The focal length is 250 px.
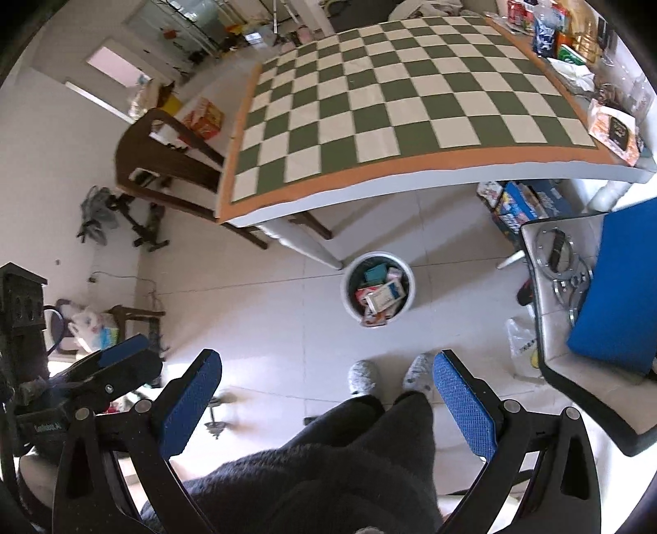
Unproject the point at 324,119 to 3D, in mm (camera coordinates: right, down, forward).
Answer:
(-3, -343, 464)

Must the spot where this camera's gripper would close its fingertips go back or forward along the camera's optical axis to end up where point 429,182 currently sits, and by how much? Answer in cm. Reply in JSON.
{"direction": "forward", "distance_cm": 26.6}

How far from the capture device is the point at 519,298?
82.3 cm

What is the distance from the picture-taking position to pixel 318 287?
3.940ft

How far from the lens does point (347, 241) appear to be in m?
1.19

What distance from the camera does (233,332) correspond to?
1.35m

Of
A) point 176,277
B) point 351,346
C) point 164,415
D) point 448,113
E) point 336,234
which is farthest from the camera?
point 176,277

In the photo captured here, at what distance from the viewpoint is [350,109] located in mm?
446

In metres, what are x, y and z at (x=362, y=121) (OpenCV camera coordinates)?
(0.073, -0.312, 0.426)

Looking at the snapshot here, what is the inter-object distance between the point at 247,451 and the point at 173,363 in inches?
33.56

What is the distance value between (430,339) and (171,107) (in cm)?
400.3

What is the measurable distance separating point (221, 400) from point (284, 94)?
60.60 inches

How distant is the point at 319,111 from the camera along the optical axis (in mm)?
477

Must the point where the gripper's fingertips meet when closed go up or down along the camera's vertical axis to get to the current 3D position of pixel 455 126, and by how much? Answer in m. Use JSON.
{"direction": "up", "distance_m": 0.313}

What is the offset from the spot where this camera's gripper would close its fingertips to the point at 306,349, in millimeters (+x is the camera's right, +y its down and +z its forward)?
(-91, 292, 1034)

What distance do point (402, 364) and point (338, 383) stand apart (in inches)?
11.70

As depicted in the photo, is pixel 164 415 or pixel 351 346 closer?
pixel 164 415

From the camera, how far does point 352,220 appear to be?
47.07 inches

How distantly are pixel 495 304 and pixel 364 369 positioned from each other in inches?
24.20

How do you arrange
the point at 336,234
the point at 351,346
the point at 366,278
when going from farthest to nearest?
the point at 336,234 > the point at 351,346 > the point at 366,278

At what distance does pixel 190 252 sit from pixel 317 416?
4.590ft

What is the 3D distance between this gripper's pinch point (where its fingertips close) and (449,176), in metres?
0.38

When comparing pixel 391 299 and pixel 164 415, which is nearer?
pixel 164 415

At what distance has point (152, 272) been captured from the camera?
6.106 ft

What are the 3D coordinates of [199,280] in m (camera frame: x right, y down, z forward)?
(-0.853, 0.006, 1.555)

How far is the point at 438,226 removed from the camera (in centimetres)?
102.7

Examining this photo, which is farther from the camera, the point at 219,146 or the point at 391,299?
the point at 219,146
